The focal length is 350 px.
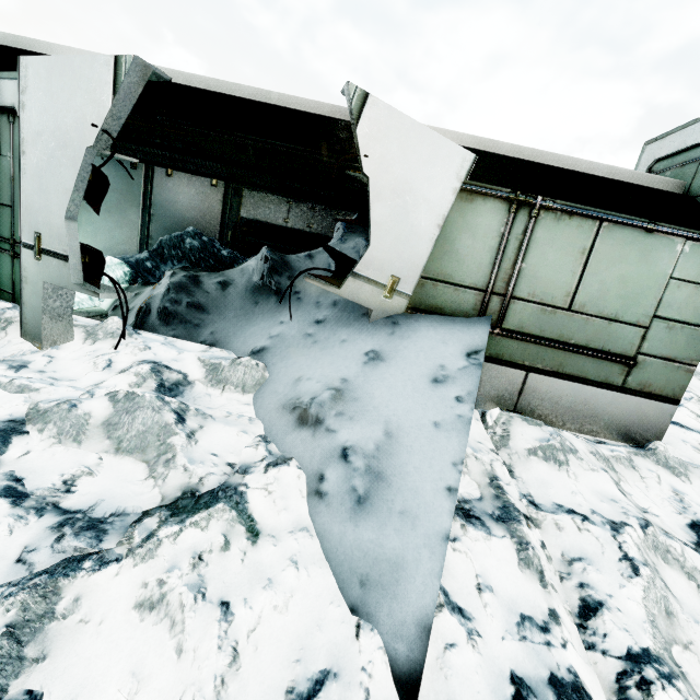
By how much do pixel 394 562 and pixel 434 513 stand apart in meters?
0.39

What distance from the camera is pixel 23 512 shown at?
6.40ft

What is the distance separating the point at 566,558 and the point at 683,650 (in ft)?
2.22

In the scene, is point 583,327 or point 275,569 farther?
point 583,327

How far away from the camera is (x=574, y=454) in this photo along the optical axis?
3.47 m

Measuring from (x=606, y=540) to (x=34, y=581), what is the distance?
135 inches

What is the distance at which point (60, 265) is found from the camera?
10.6ft

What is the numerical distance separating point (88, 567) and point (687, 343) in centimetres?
565

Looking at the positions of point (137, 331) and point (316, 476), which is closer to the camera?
point (316, 476)

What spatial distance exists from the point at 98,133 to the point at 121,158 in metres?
0.24

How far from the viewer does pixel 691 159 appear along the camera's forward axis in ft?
15.6

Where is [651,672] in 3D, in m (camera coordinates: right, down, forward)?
(1.54, 1.64, 1.79)

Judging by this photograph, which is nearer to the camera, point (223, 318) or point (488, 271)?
point (488, 271)

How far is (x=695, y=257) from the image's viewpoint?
3.74 meters

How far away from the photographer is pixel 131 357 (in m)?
3.62

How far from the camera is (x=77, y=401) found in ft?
8.80

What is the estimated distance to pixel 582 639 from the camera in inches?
80.1

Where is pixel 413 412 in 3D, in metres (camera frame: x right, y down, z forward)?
(0.53, 0.52, 2.91)

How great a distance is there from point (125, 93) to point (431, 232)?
2.94 m

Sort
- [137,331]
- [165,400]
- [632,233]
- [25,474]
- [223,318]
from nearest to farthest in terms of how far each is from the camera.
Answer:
[25,474] < [165,400] < [632,233] < [137,331] < [223,318]

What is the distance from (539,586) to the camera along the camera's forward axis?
2.20 m

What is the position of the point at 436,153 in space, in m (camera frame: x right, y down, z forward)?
(0.89, -2.01, 3.59)

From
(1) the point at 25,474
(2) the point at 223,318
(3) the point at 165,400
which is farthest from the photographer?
(2) the point at 223,318
